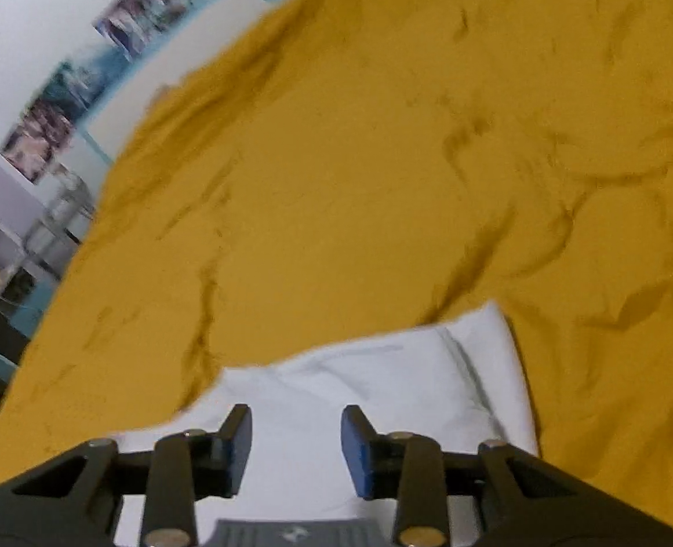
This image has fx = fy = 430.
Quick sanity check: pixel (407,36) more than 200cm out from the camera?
no

